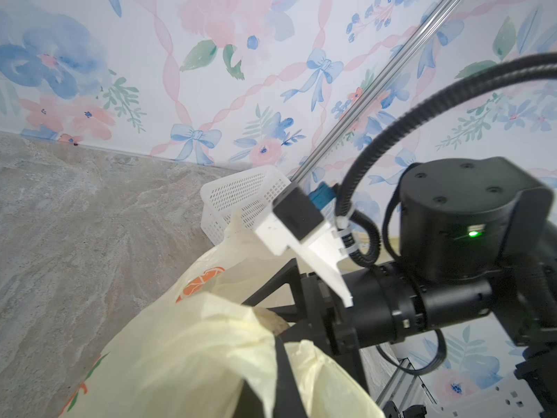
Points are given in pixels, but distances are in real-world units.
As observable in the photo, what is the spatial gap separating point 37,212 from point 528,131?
105.5 centimetres

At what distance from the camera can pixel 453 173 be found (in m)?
0.154

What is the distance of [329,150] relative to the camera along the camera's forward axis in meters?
0.945

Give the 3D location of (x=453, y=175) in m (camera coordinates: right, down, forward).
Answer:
(0.110, -0.019, 0.152)

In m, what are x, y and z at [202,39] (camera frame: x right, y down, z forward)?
(-0.158, -0.325, 0.479)

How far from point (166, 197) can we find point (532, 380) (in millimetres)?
679

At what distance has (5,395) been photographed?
0.242 metres

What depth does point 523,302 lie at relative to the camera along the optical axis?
0.510 ft

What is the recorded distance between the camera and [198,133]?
64.0cm

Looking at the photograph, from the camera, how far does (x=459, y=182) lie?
147 millimetres

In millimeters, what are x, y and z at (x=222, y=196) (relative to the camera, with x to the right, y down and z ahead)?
(-138, -28, 564)

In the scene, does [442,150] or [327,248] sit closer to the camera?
[327,248]

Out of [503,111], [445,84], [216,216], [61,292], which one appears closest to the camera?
[61,292]

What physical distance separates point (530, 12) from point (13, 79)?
1.106m

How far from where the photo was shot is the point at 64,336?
297mm

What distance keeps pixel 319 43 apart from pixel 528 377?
28.31 inches

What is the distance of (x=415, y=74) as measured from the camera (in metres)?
0.762

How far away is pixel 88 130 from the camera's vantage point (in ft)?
1.609

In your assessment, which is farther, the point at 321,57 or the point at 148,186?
the point at 321,57

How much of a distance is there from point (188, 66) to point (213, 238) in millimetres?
355

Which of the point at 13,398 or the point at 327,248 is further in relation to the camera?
the point at 13,398

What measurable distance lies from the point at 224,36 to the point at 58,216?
0.450 metres

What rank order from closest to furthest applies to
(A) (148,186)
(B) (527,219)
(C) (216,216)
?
(B) (527,219), (C) (216,216), (A) (148,186)
